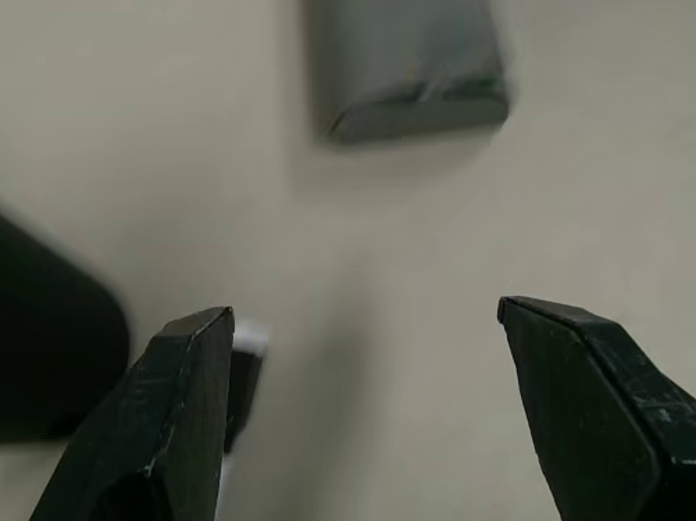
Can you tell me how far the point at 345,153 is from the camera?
184mm

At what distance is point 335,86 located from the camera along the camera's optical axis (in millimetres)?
175

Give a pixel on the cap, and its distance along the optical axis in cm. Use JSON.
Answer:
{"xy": [243, 375], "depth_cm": 16.8}

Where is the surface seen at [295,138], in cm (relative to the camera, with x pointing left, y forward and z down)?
(1.8, 18.7, -4.2)

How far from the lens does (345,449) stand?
0.156 meters

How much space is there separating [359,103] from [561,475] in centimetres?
12.2

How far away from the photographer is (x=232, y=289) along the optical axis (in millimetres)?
175

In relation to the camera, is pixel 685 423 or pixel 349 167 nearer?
pixel 685 423

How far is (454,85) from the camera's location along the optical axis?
0.167 m

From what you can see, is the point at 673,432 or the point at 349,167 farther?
the point at 349,167

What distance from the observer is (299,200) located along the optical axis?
0.181m

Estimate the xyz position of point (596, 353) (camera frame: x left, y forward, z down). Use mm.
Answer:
(-33, 75, 12)

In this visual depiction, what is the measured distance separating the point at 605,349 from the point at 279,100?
146 millimetres

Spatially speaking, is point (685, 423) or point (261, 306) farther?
point (261, 306)

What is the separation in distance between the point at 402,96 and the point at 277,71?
0.174ft

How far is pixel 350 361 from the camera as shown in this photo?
16.5 cm

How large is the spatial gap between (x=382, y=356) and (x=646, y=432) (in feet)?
0.334

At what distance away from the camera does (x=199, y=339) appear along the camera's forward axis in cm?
7.8
